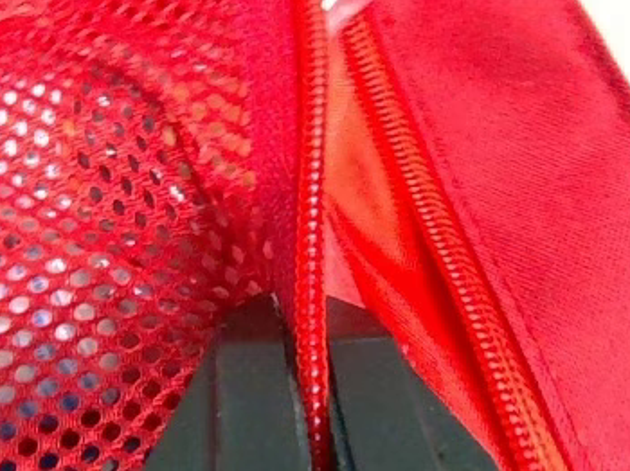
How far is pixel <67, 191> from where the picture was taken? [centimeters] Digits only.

10.6

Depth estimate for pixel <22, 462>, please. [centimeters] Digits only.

9.1

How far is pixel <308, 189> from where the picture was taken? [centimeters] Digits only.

8.9

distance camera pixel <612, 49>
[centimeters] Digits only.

11.4

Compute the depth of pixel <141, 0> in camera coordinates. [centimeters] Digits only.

11.8

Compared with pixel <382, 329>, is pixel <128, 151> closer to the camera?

No

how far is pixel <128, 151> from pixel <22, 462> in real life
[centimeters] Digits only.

4.7

